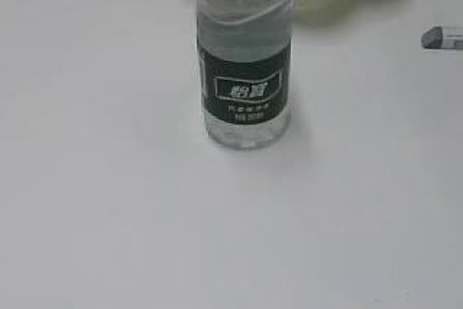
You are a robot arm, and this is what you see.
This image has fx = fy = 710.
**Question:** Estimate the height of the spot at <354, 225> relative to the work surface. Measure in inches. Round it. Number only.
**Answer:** 0

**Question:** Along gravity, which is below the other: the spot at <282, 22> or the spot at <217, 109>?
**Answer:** spot at <217, 109>

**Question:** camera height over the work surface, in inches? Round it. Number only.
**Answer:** 14

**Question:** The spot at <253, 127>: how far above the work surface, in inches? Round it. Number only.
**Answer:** 1

